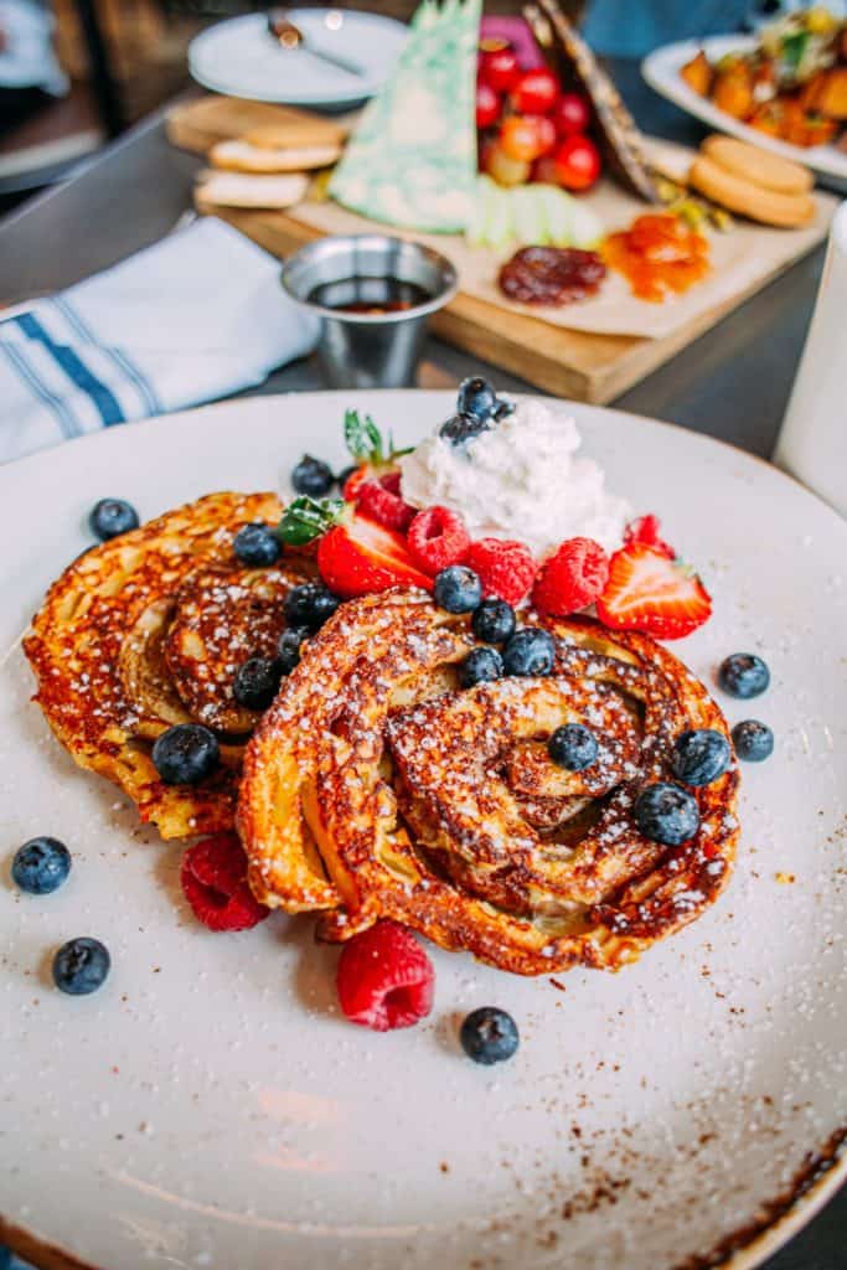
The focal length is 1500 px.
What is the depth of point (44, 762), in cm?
39.7
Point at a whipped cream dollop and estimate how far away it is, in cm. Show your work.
Location: (520, 481)
Opposite edges: (403, 459), (629, 507)
Size in pixels = sqrt((629 - 403)^2 + (507 - 459)^2) = 231 px
Real size ≈ 6.5 cm
Distance = focal length * real size / size in pixels = 1500 * 6.5 / 231 = 42.2 cm
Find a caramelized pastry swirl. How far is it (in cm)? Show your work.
Location: (478, 790)
Opposite edges: (249, 752), (737, 832)
Size in pixels = sqrt((737 - 249)^2 + (832 - 752)^2) = 495 px
Real size ≈ 12.0 cm
Distance = focal length * real size / size in pixels = 1500 * 12.0 / 495 = 36.4 cm
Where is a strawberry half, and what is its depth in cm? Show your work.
Location: (652, 594)
Opposite edges: (609, 578), (709, 614)
Size in pixels = sqrt((709 - 609)^2 + (614 - 578)^2) = 106 px
Real size ≈ 2.9 cm
Distance = focal length * real size / size in pixels = 1500 * 2.9 / 106 = 41.0 cm
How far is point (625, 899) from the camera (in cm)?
36.0
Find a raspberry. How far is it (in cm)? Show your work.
Location: (385, 977)
Opposite edges: (378, 922), (390, 1028)
Size in pixels = sqrt((390 - 378)^2 + (1028 - 922)^2) = 107 px
Real size ≈ 2.5 cm
Distance = focal length * real size / size in pixels = 1500 * 2.5 / 107 = 35.0 cm
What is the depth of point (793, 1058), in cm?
34.2
